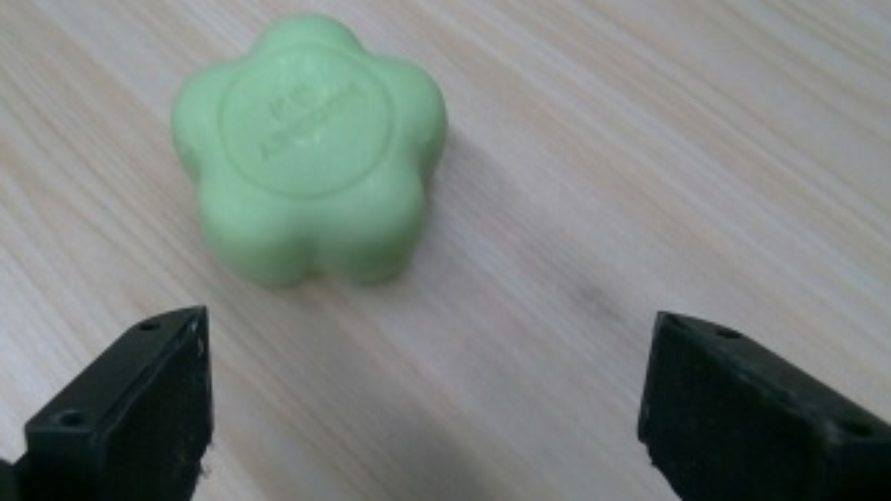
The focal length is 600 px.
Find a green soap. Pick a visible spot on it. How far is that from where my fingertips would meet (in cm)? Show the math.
Where the fingertips would meet: at (414, 331), depth ≈ 11.2 cm
Green soap: at (309, 122), depth ≈ 13.2 cm
Forward = object depth - fingertip depth = 13.2 - 11.2 = 2.0 cm
Right of the fingertips ≈ -2.2 cm
Down from the fingertips ≈ -4.5 cm
Straight-line distance = √(forward² + right² + down²) = √(2.0² + (-2.2)² + (-4.5)²) = 5.4 cm
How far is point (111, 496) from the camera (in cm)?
6.5
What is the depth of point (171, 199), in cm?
16.5
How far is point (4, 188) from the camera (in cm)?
16.5
